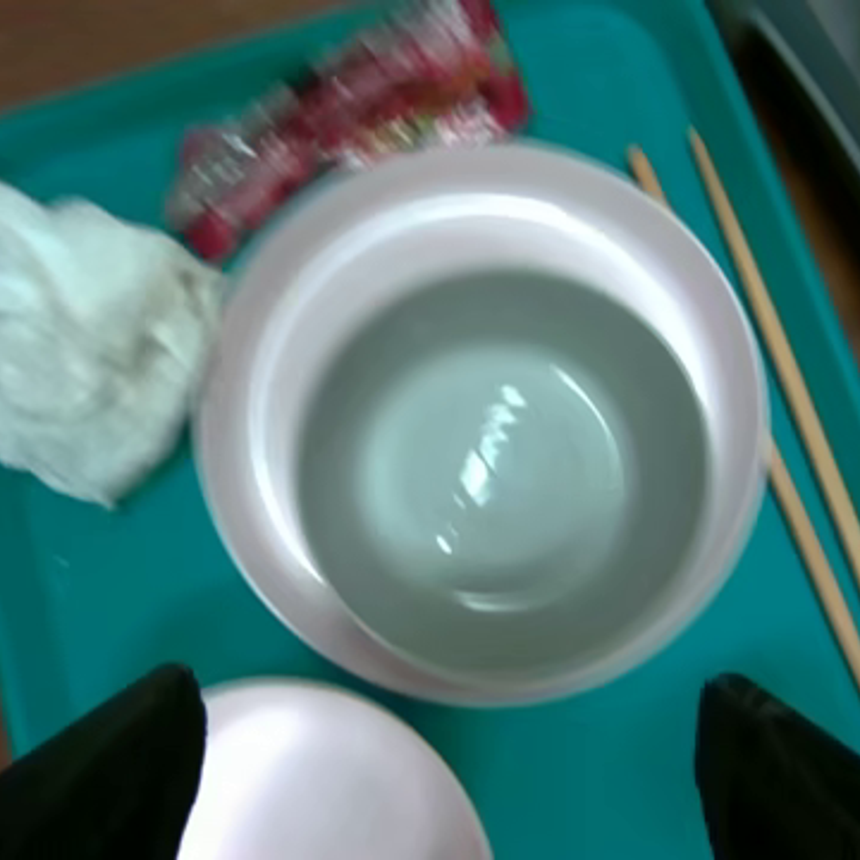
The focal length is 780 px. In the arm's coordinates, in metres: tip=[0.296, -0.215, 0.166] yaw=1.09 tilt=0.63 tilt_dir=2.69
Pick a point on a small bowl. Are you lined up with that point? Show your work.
Small bowl: at (486, 426)
Going straight down, the gripper lands at: (457, 622)
Offset right in the image ≈ 0.009 m
Offset up in the image ≈ 0.063 m
Image right, in the arm's axes = (cos(yaw), sin(yaw)) = (cos(1.09), sin(1.09)) = (0.462, 0.887)
Image up, in the arm's axes = (-sin(yaw), cos(yaw)) = (-0.887, 0.462)
Move = offset right × image right + offset up × image up = 0.009 × (0.462, 0.887) + 0.063 × (-0.887, 0.462) = (-0.052, 0.037) m
Goal = tip + move = (0.296, -0.215) + (-0.052, 0.037) = (0.244, -0.178) m
Distance to move = √((-0.052)² + 0.037²) = 0.064 m
Lined up (within 0.02 m)? 0.064 ≥ 0.02, so no
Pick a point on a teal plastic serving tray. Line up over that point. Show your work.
Teal plastic serving tray: at (113, 593)
Going straight down, the gripper lands at: (457, 622)
Offset right in the image ≈ -0.119 m
Offset up in the image ≈ 0.006 m
Image right, in the arm's axes = (cos(yaw), sin(yaw)) = (cos(1.09), sin(1.09)) = (0.462, 0.887)
Image up, in the arm's axes = (-sin(yaw), cos(yaw)) = (-0.887, 0.462)
Move = offset right × image right + offset up × image up = -0.119 × (0.462, 0.887) + 0.006 × (-0.887, 0.462) = (-0.060, -0.103) m
Goal = tip + move = (0.296, -0.215) + (-0.060, -0.103) = (0.236, -0.318) m
Distance to move = √((-0.060)² + (-0.103)²) = 0.119 m
Lined up before moving (within 0.02 m)? 0.119 ≥ 0.02, so no
